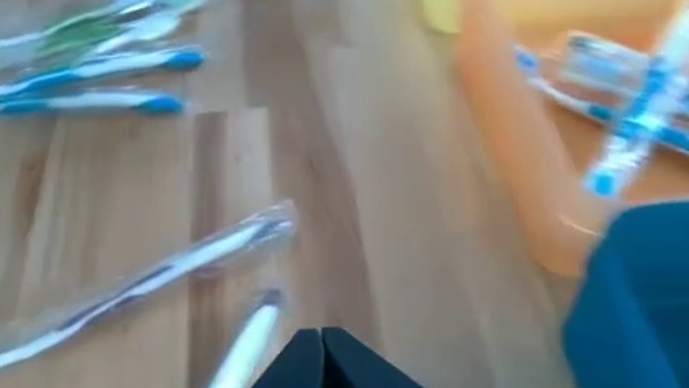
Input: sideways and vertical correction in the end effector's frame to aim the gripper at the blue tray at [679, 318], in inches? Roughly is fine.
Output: 6 in right; 2 in down
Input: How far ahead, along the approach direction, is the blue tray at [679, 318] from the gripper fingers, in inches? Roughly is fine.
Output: 4 in
